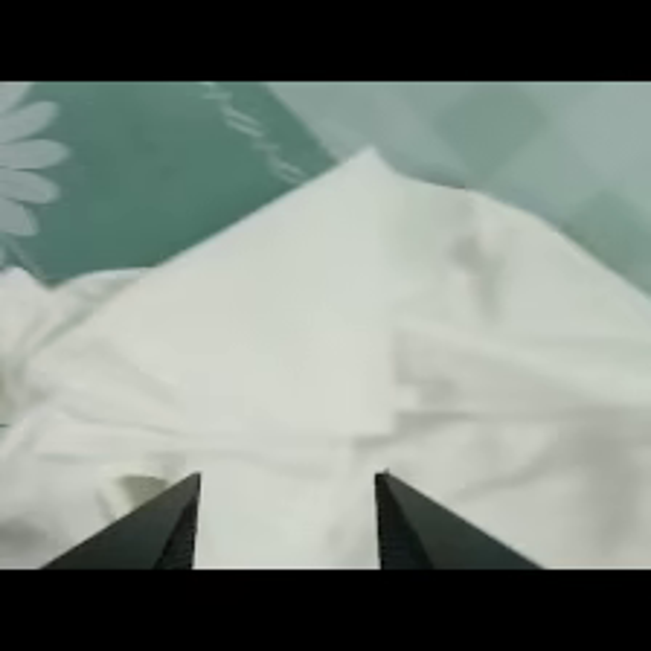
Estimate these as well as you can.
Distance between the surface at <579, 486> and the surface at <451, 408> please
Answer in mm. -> 65 mm.
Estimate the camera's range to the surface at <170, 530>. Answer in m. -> 0.155 m.
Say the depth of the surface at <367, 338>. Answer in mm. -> 304 mm.
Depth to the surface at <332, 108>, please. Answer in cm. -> 30.5 cm.
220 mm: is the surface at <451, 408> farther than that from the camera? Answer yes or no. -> Yes.
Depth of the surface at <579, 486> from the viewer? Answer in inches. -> 11.7 in.
